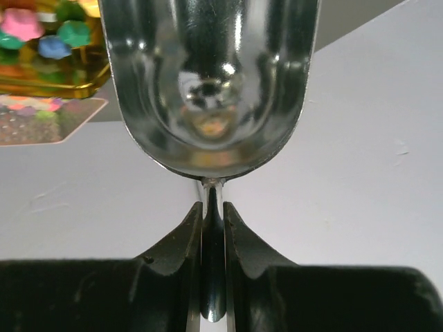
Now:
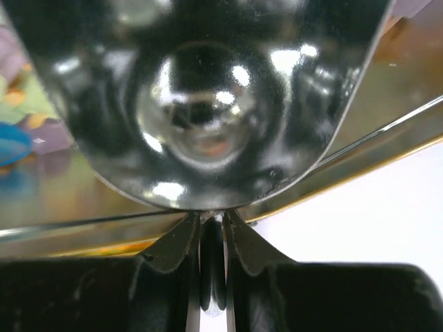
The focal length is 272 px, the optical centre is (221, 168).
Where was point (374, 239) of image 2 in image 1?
[331, 117]
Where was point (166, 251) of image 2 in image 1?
on the gripper
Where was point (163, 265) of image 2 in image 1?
on the gripper
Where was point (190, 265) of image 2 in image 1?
on the gripper
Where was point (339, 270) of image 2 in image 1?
on the gripper
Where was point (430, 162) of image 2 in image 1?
[412, 14]
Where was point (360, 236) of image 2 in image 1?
[316, 115]
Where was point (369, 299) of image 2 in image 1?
on the gripper
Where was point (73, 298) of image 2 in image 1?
on the gripper
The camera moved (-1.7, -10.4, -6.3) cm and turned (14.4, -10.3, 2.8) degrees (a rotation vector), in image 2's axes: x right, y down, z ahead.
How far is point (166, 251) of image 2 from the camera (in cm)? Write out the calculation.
Match in image 1: it moves with the camera, so can't triangulate
Depth: about 7.9 cm
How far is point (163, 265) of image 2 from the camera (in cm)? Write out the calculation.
Match in image 1: it moves with the camera, so can't triangulate
Depth: about 6.6 cm
